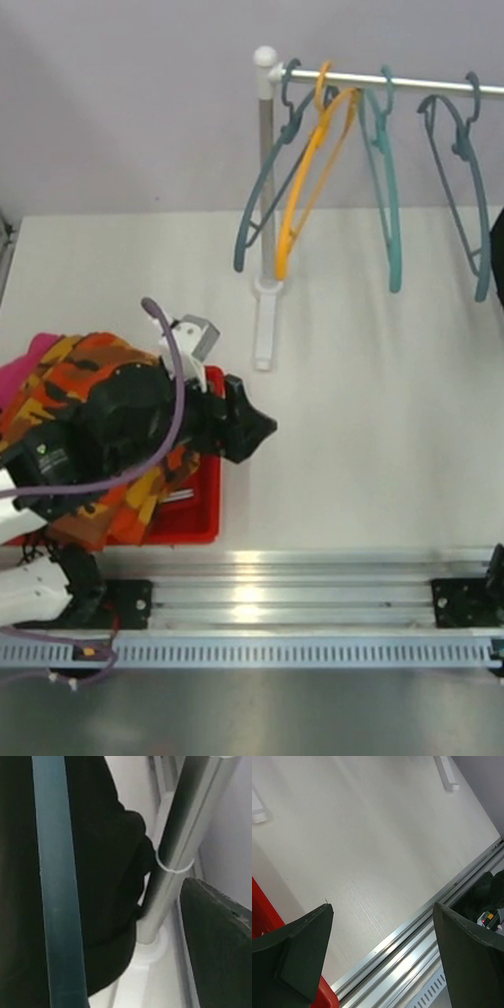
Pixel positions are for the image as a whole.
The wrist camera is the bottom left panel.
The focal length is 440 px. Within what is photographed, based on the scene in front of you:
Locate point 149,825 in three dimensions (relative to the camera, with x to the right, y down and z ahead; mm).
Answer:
(30, -73, 572)

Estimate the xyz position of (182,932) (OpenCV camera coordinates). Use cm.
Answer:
(6.4, 5.8, 53.3)

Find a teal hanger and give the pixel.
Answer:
(62, 927)

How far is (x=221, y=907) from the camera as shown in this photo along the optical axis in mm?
120

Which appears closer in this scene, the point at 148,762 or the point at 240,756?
the point at 240,756

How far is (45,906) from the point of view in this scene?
0.126 meters

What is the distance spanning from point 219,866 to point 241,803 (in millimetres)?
91

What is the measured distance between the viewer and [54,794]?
12.9 cm

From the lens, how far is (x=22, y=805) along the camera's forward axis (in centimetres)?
22.3

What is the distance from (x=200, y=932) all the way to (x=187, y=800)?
83 mm

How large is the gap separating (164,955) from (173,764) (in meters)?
0.270

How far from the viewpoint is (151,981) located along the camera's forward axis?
1.660 ft

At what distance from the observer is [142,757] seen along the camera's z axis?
603mm

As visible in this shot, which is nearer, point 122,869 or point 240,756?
point 240,756

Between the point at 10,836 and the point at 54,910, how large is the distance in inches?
4.46

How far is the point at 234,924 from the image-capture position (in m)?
0.108

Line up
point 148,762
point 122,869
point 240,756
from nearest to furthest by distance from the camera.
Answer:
point 240,756, point 122,869, point 148,762

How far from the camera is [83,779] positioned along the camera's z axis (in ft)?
0.815
